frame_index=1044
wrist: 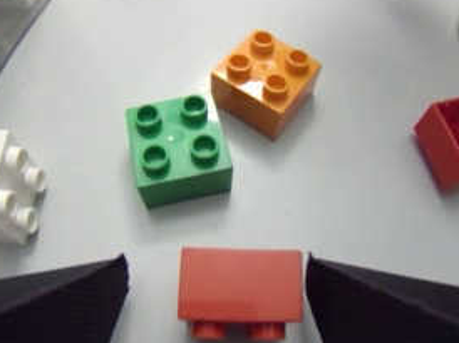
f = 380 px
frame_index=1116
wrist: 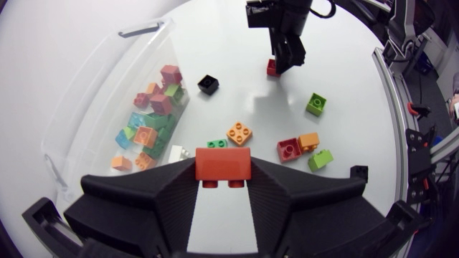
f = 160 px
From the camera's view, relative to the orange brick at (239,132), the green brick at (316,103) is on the right.
